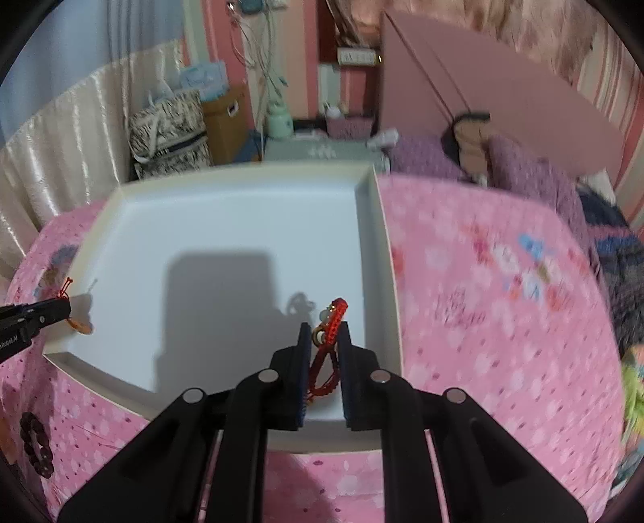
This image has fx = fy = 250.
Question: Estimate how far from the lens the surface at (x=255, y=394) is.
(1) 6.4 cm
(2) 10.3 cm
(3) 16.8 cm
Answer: (1)

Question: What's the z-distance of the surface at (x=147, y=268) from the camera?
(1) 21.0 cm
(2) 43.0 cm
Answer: (1)

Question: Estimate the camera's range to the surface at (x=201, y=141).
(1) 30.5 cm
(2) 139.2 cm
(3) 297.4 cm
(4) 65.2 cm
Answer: (4)

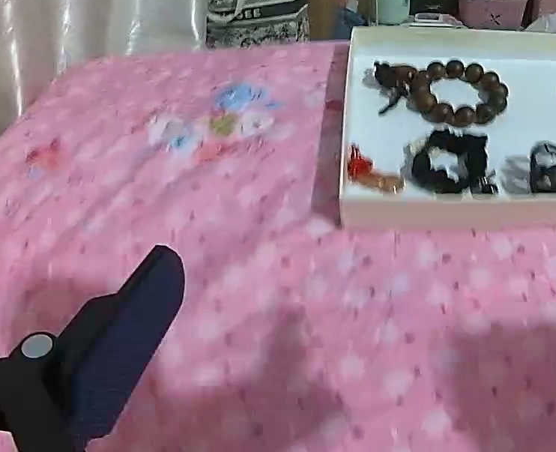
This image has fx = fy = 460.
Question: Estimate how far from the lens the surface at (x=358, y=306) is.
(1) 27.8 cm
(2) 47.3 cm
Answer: (1)

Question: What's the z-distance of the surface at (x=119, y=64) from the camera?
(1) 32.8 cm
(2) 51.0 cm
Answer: (2)

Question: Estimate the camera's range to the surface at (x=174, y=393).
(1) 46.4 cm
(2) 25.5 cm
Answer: (2)

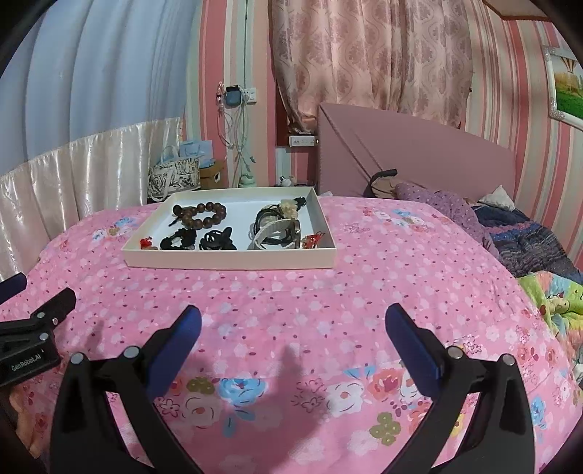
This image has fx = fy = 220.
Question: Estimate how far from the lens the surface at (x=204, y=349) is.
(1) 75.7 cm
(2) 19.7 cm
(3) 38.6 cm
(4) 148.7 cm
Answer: (2)

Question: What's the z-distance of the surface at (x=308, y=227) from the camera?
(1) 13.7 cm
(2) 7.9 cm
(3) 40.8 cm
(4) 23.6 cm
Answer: (3)

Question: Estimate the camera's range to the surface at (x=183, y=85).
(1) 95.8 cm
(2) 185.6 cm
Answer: (1)

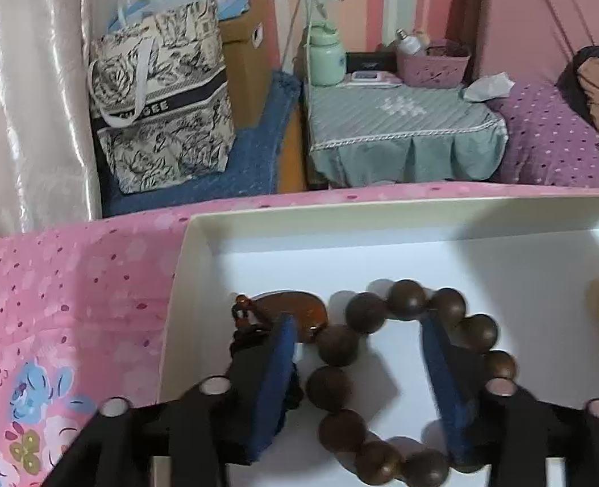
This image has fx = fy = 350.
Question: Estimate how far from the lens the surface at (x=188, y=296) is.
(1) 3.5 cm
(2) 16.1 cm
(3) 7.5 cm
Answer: (2)

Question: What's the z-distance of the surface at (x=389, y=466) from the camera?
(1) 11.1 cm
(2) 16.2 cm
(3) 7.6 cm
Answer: (1)

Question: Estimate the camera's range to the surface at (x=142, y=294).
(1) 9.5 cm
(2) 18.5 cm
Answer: (2)

